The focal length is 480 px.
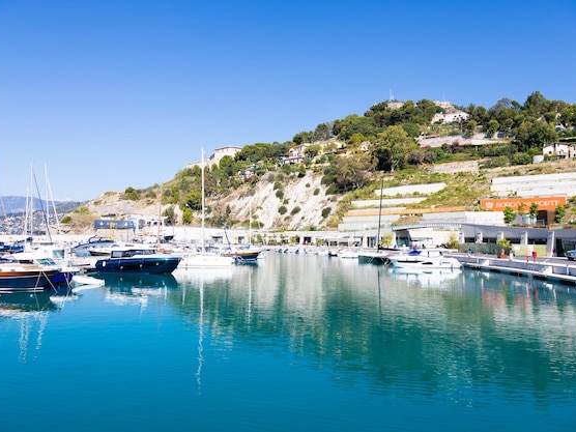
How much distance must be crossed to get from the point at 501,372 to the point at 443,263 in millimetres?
31618

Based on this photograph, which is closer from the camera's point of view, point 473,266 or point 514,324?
point 514,324

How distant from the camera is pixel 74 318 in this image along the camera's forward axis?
22.8 metres

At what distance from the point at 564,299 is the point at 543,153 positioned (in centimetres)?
6045

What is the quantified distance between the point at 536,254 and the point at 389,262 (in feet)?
48.7

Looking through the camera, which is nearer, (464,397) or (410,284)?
(464,397)

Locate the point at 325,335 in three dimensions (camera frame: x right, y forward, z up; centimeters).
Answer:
(150, 1920, -475)

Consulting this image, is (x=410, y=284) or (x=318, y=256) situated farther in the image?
(x=318, y=256)

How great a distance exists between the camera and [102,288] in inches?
1311

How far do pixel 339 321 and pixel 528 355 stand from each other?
8.04 m

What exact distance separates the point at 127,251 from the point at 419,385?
33.2 meters

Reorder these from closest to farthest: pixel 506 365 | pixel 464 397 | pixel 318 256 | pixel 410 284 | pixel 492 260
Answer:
1. pixel 464 397
2. pixel 506 365
3. pixel 410 284
4. pixel 492 260
5. pixel 318 256

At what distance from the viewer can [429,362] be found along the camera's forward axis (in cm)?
1563

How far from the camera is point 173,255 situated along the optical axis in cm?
4420

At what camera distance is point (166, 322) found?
873 inches

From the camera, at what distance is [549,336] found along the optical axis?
19223mm

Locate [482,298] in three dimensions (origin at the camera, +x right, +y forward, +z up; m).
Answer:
(11.43, 28.49, -4.88)

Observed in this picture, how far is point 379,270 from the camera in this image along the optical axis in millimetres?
46536

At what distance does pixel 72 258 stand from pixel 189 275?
13935 millimetres

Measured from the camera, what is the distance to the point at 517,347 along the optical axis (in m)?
17.4

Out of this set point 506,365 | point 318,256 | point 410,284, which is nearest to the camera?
point 506,365

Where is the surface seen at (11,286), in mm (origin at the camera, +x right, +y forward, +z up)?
(-16503, 28603, -4214)

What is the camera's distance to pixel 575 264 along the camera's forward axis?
36.6m
